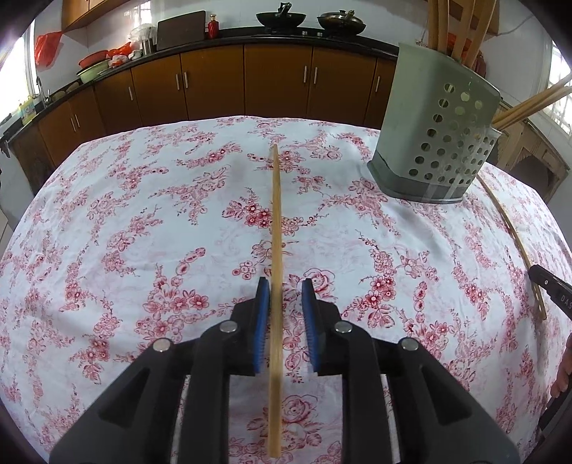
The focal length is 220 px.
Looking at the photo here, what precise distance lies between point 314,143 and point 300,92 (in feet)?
3.676

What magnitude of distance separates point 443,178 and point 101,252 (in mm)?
320

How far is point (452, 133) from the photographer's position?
13.3 centimetres

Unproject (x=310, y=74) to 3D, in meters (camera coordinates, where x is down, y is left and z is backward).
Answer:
(-0.904, -0.142, -1.008)

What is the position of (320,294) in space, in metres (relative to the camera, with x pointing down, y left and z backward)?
(0.038, -0.022, -0.130)

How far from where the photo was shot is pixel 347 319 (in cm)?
12.0

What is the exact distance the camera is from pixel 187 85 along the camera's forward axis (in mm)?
1006

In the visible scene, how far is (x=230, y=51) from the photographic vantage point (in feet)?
2.871

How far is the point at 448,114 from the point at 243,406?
242 millimetres

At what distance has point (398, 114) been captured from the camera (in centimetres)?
15.6

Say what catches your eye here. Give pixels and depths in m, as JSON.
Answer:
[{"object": "floral cloth", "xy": [143, 221], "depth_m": 0.158}]

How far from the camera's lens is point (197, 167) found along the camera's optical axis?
20.6cm

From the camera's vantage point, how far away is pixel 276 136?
255mm

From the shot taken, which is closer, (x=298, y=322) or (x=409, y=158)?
(x=298, y=322)

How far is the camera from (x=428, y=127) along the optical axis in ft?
0.442

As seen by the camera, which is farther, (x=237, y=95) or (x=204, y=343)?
(x=237, y=95)

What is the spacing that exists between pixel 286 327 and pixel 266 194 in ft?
0.365

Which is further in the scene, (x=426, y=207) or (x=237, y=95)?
(x=237, y=95)
